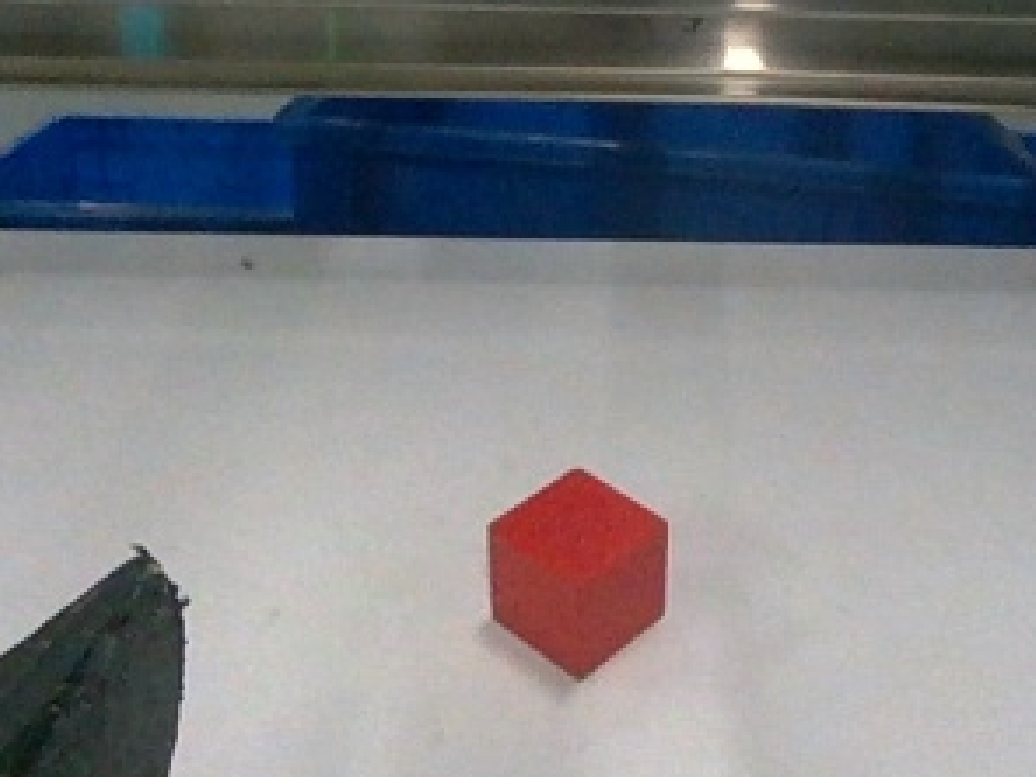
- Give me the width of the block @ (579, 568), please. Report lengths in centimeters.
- about 5.2 cm
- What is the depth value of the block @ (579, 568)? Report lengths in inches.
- about 14.3 in
